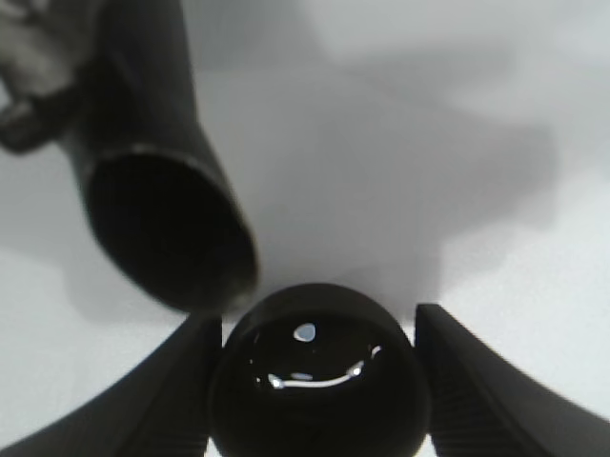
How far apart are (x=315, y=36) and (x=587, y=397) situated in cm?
14.4

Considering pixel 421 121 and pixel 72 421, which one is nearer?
pixel 72 421

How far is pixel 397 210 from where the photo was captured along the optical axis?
0.465 ft

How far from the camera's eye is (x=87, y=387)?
0.485 ft

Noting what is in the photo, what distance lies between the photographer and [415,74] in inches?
5.25

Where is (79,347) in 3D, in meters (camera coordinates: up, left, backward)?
(-0.041, 0.068, -0.145)

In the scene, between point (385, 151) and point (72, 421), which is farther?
point (385, 151)

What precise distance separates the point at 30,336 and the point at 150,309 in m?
0.036

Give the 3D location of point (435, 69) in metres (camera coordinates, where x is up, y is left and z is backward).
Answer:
(0.040, -0.036, -0.133)

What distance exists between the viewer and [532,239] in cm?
14.5

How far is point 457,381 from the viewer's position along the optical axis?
8.2cm

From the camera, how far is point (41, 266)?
0.140 m

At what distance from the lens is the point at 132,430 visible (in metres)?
0.068

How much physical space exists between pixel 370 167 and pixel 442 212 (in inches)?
1.02

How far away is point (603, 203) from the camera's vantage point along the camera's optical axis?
144 millimetres

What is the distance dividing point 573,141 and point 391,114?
54mm
